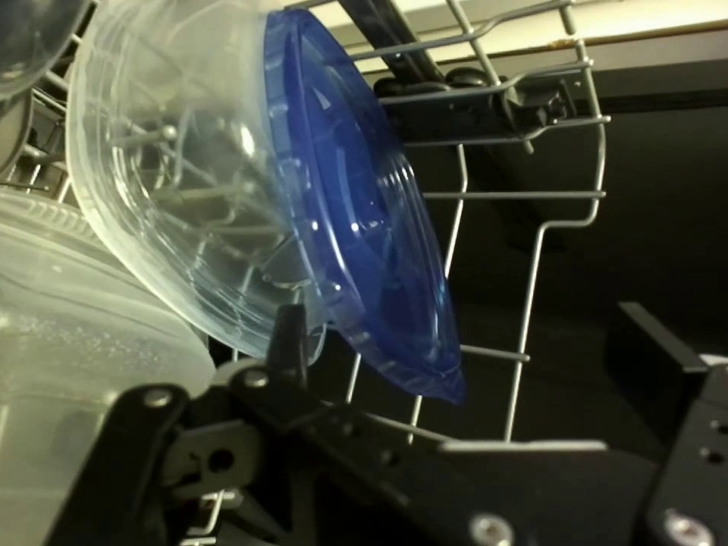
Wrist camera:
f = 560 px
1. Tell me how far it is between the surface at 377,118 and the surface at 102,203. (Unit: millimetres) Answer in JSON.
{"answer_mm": 141}
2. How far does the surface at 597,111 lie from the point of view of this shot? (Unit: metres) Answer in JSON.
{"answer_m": 0.311}
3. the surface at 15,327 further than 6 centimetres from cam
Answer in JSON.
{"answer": true}
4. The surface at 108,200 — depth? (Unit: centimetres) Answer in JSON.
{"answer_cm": 18.9}
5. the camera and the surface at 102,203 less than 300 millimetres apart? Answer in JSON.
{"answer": true}
